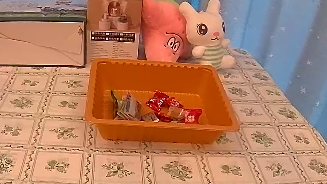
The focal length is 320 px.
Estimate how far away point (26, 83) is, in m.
0.72
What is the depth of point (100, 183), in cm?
50.5
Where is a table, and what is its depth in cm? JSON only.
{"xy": [124, 170], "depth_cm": 53.1}
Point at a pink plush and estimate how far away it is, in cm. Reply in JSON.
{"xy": [164, 34], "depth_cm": 78.6}
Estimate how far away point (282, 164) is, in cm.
55.4
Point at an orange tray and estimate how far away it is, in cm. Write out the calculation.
Pixel: (222, 100)
Endpoints: (86, 98), (232, 106)
Size in pixels = √((232 - 86)² + (106 - 98)²) = 146 px
Physical size ≈ 27.5 cm
Depth = focal length × physical size / size in pixels = 320 × 27.5 / 146 = 60.3 cm
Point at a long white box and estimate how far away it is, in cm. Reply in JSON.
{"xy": [32, 40], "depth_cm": 75.2}
